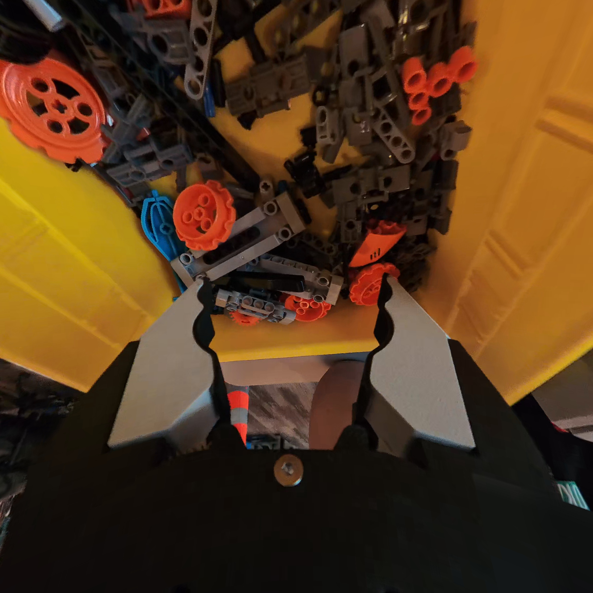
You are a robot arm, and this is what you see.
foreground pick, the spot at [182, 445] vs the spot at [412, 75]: the spot at [182, 445]
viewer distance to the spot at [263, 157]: 13.4 cm
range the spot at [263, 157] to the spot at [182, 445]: 13.3 cm
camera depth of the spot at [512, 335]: 10.9 cm
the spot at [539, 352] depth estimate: 9.7 cm
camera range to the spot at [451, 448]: 5.7 cm
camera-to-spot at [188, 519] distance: 4.4 cm
